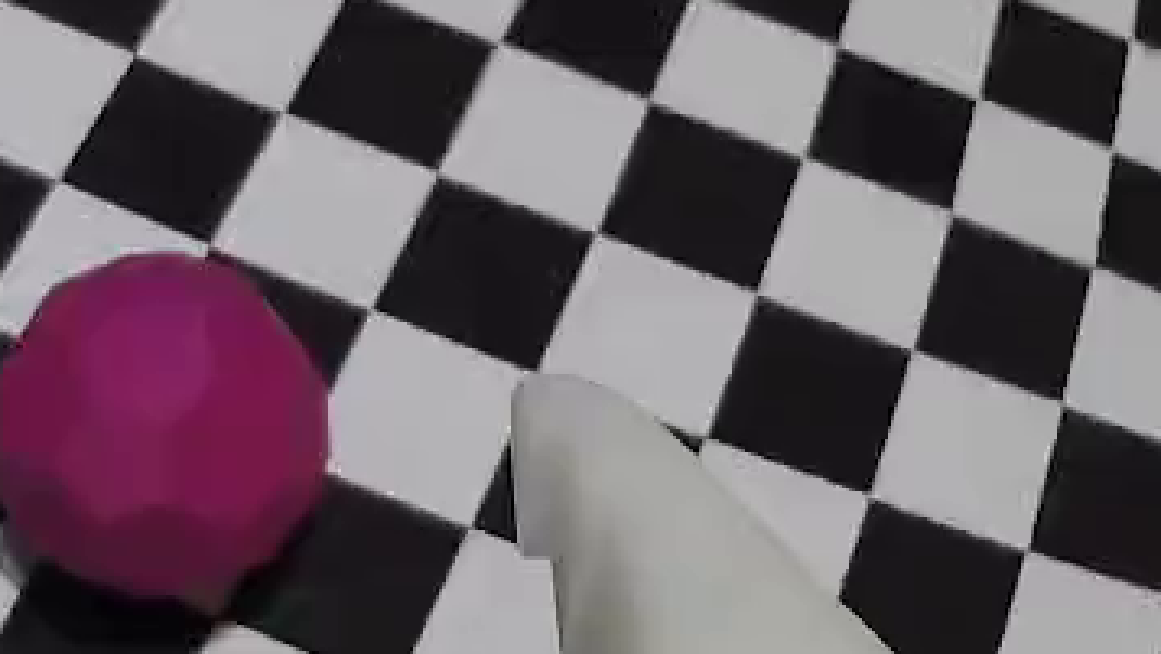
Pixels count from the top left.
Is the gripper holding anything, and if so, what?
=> Nothing that can be seen.
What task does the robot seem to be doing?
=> Possibly reaching for the faceted ball.
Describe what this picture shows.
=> A faceted magenta ball sits on a black and white checkered surface, with a pale, tapered gripper finger reaching in from the bottom edge.
